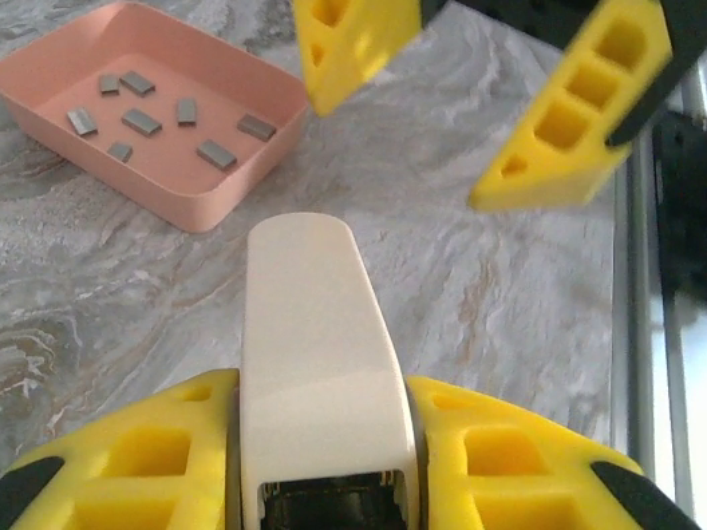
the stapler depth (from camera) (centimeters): 8
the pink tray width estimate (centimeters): 18
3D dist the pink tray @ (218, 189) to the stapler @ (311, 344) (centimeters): 23
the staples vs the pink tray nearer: pink tray
